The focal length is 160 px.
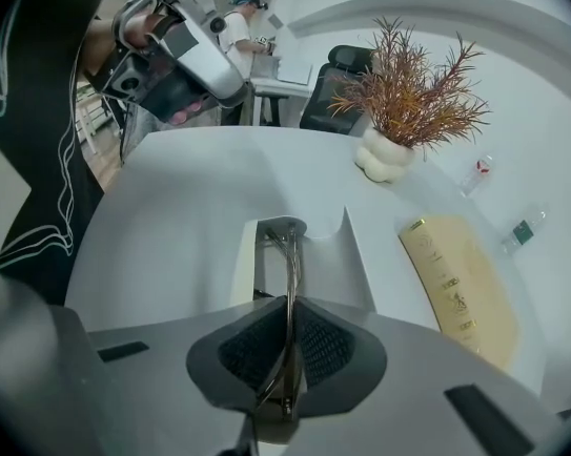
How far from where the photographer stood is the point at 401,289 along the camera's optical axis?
0.146 metres

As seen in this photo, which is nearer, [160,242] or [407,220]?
[160,242]

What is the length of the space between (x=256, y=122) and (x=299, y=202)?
4.867 ft

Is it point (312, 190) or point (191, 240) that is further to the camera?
point (312, 190)

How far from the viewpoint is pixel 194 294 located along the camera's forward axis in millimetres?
116

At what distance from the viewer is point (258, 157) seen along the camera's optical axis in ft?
0.834

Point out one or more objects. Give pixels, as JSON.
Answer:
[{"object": "open white glasses case", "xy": [319, 255]}, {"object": "thin metal glasses", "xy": [290, 266]}]

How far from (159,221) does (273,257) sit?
133 millimetres

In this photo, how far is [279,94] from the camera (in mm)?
846

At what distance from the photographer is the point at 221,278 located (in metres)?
0.129

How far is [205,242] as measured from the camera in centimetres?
14.7

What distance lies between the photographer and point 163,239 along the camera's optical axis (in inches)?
5.49

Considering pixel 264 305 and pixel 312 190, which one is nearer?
pixel 264 305

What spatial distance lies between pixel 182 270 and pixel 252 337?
0.315 feet

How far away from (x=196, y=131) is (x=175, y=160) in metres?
0.121

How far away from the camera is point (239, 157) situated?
0.246m

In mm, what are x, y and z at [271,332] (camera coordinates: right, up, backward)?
(-9, -63, -86)

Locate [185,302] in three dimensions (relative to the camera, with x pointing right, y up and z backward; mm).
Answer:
(-81, -60, -111)
